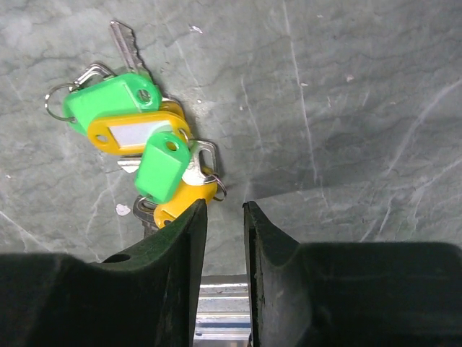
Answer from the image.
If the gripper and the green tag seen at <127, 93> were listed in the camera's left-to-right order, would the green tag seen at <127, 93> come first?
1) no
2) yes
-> 2)
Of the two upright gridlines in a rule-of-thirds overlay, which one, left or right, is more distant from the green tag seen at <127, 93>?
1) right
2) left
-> 1)
